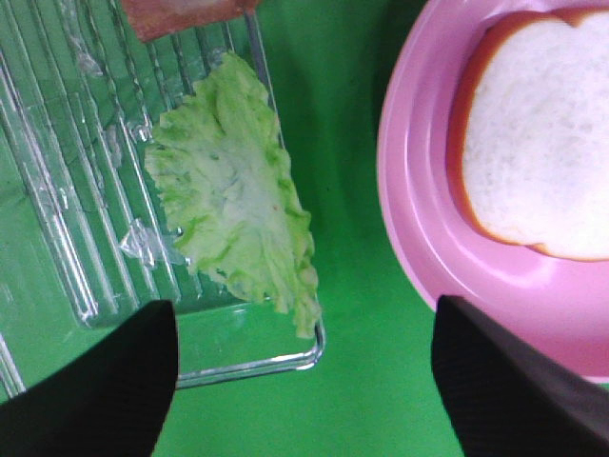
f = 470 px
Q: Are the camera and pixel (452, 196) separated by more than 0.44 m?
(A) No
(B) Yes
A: A
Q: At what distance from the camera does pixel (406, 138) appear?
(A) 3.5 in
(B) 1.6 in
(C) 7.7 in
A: C
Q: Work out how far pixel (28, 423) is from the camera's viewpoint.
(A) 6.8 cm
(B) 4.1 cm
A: A
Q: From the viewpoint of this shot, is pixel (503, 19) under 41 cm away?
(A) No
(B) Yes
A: B
